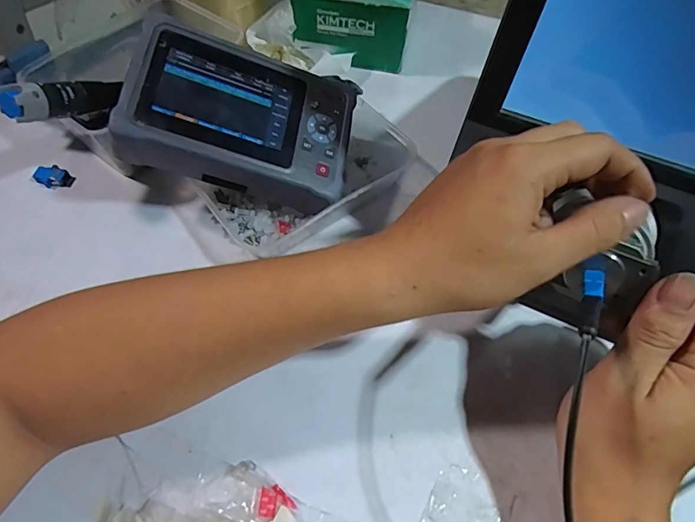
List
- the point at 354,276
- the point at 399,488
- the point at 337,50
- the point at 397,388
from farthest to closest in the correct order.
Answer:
the point at 337,50 > the point at 397,388 > the point at 399,488 > the point at 354,276

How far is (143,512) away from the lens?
265 mm

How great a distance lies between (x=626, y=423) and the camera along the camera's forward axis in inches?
9.20

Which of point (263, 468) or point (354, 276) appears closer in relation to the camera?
point (354, 276)

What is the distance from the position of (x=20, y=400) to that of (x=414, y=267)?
0.21 m

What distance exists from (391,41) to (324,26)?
0.07 metres

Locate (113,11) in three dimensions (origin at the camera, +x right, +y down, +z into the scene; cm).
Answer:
(-23.5, -25.0, 43.8)

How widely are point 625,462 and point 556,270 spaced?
0.335 ft

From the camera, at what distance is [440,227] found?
225 mm

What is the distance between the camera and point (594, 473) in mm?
240

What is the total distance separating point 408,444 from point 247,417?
0.11 metres

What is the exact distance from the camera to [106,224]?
38.5 centimetres

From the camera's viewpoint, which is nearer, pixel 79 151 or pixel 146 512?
pixel 146 512

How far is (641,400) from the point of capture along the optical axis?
0.765 feet

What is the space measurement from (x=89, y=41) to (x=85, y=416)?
37.4cm

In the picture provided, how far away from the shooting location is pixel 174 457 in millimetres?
285

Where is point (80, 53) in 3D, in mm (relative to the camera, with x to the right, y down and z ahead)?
(-260, -202, 423)

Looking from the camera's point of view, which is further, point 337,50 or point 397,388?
point 337,50

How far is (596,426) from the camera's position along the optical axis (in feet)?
0.80

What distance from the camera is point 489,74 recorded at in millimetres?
262

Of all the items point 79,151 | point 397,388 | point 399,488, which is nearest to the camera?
point 399,488

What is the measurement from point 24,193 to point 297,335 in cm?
32.0

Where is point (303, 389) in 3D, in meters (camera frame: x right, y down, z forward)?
(-0.031, 0.088, 0.312)
